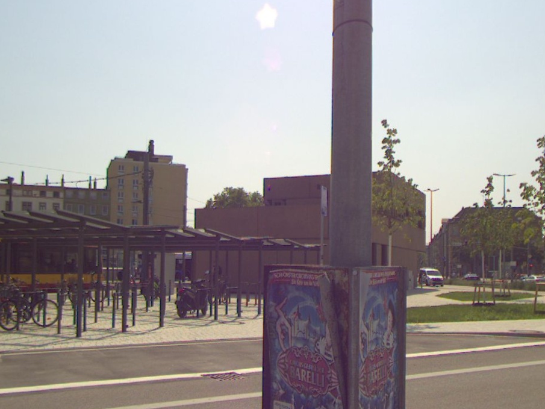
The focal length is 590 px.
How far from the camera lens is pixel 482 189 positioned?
1060 inches

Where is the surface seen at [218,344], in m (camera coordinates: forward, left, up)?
(10.72, 0.98, -2.46)

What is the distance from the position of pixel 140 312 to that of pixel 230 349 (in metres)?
8.10

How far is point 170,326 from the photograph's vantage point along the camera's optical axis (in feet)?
45.7

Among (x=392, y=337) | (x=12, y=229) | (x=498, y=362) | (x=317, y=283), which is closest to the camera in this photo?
(x=317, y=283)

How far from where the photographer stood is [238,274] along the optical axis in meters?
32.4

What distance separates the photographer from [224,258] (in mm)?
32892

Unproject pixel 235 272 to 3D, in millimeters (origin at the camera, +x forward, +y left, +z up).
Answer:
(32635, 2086, -3629)

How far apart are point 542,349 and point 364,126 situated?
9306 millimetres

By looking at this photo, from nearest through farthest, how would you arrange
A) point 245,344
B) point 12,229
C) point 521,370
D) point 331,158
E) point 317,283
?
point 317,283
point 331,158
point 521,370
point 245,344
point 12,229

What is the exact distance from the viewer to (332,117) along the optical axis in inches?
107

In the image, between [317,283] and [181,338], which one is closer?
[317,283]

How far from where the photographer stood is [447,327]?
13.4 metres

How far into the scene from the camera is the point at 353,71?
8.84ft

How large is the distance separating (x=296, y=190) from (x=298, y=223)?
33.7 ft

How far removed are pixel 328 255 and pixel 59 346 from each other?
8676 mm

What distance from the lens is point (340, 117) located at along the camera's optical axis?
2.67m

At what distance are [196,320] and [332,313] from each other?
13922mm

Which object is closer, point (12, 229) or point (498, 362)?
point (498, 362)

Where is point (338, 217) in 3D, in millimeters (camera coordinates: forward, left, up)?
(2625, -289, -54)

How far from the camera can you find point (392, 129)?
18554 millimetres

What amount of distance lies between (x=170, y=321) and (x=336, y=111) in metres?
13.5

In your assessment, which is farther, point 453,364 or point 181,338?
point 181,338
